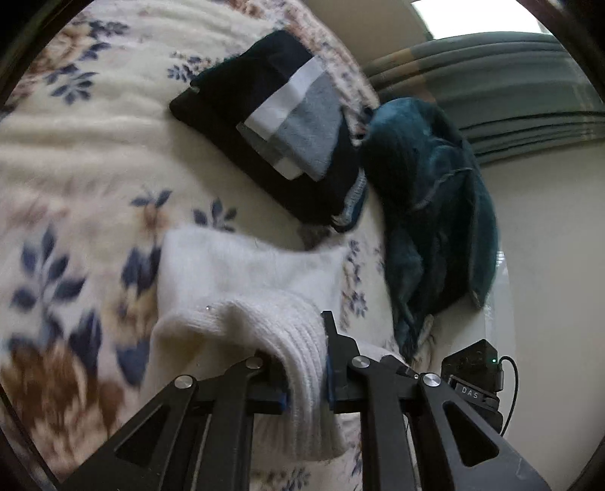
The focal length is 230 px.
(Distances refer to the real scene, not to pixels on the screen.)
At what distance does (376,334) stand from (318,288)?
300 millimetres

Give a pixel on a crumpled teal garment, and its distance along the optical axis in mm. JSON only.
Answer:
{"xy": [435, 204], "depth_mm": 518}

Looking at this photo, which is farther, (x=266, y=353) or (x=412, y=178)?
(x=412, y=178)

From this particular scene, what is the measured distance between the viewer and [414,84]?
954mm

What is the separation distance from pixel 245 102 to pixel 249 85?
19 millimetres

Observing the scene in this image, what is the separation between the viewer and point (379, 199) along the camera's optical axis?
1.868 ft

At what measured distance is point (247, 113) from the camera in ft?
0.602

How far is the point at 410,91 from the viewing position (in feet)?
3.278

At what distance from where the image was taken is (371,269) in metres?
0.480

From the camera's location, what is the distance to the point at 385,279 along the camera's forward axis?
53.2 centimetres

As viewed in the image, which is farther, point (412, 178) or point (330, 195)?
point (412, 178)

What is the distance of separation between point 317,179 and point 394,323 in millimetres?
464

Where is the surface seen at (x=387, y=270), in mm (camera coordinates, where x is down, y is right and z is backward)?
(38, 201, -535)

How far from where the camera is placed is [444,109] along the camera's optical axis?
102.0 cm

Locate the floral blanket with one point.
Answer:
[75,159]

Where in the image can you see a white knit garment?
(241,272)

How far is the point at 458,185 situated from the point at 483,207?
0.475 ft

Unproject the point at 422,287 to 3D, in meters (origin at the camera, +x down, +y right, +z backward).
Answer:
(0.087, 0.326, -0.570)

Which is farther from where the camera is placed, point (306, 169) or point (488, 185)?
point (488, 185)

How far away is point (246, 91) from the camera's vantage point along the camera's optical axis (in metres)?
0.175
